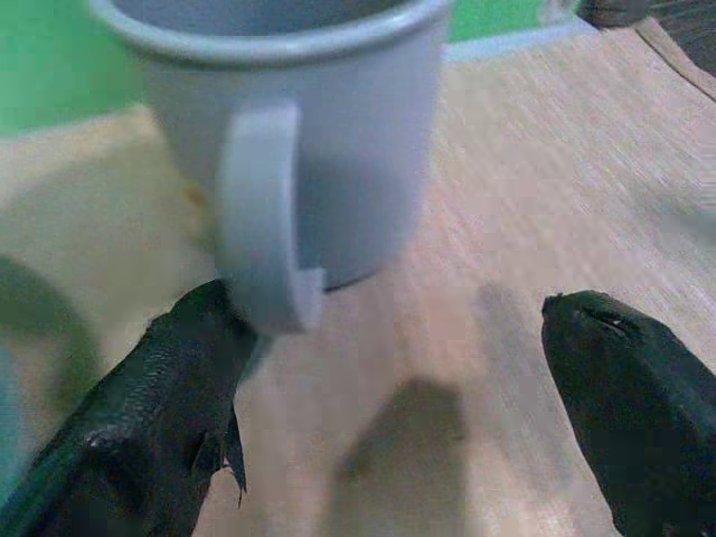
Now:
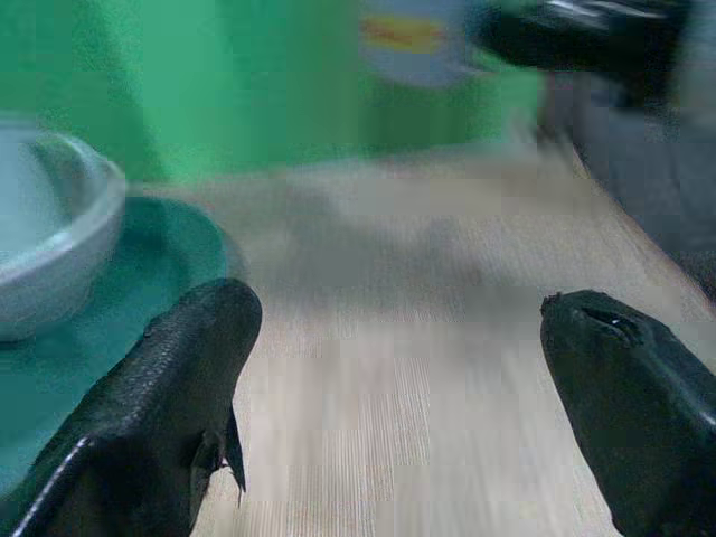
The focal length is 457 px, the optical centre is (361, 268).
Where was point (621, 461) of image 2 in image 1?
on the gripper
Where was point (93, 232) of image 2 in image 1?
out of view
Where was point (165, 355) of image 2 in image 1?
on the gripper
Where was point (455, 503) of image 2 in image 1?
out of view
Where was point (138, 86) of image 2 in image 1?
out of view
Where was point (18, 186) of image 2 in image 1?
out of view
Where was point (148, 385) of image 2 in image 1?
on the gripper
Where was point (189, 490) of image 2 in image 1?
on the gripper
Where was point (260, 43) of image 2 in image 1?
out of view
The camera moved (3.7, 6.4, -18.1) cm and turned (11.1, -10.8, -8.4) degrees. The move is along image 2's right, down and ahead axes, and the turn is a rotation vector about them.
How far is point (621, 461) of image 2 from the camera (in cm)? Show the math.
Match in image 1: it moves with the camera, so can't triangulate
Depth by eye ~ 7.3 cm
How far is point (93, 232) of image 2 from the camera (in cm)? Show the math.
Match in image 1: out of view, so can't triangulate
Depth by eye ~ 22.6 cm
